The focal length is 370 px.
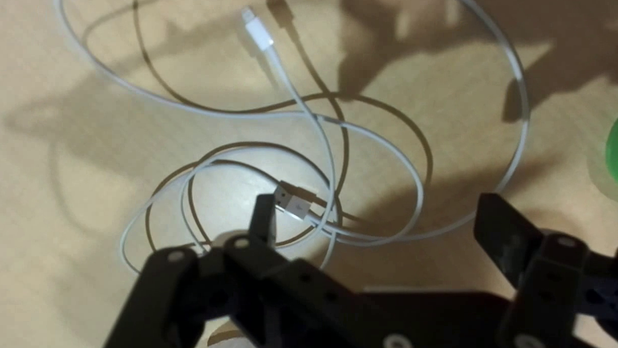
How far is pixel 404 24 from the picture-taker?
0.190 meters

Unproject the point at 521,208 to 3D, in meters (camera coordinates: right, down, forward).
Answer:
(0.126, 0.021, 0.220)

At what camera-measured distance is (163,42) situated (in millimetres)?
211

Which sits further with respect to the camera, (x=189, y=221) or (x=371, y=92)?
(x=189, y=221)

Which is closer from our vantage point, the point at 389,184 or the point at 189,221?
the point at 389,184

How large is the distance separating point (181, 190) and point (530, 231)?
19.7 cm

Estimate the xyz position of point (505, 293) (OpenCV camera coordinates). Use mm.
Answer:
(130, 78, 245)

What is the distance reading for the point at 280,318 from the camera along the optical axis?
0.318 ft

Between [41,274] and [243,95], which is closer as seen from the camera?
[243,95]

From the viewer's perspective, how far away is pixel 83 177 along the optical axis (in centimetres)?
25.9

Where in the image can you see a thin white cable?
(292, 201)

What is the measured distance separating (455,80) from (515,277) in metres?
0.108

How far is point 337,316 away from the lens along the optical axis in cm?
7.8

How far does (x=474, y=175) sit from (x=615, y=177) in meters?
0.069

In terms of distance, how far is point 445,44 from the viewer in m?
0.191

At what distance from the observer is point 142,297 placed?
3.61 inches

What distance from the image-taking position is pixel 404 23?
190 millimetres
